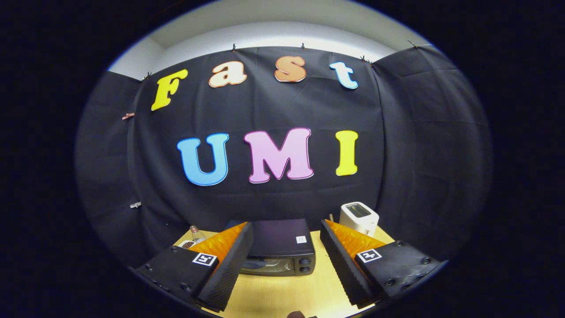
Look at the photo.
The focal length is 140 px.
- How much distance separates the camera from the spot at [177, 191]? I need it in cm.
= 71
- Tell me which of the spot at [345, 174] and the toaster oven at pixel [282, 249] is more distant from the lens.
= spot at [345, 174]
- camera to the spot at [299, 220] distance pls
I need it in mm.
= 560
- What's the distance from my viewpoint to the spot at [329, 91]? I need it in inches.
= 32
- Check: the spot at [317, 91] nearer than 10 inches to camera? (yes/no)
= No.
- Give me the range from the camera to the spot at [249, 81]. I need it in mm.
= 734
